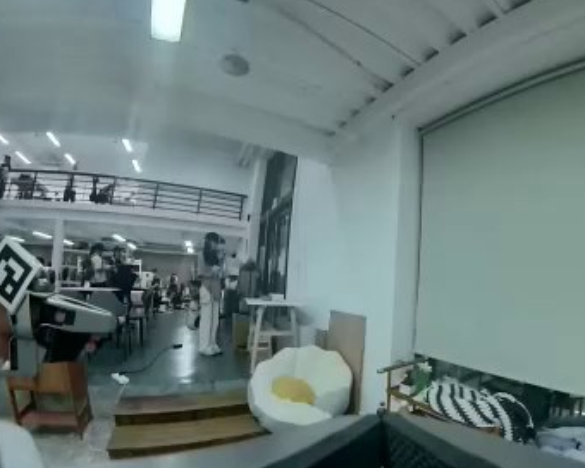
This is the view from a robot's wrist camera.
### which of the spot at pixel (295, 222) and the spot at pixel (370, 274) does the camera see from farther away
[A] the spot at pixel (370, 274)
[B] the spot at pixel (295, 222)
[B]

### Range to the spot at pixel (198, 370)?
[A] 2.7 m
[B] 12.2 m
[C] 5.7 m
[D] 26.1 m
[A]

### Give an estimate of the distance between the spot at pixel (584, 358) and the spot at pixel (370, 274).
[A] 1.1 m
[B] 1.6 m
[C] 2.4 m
[B]

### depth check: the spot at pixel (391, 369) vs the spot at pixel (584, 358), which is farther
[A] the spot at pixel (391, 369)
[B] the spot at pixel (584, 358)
[A]

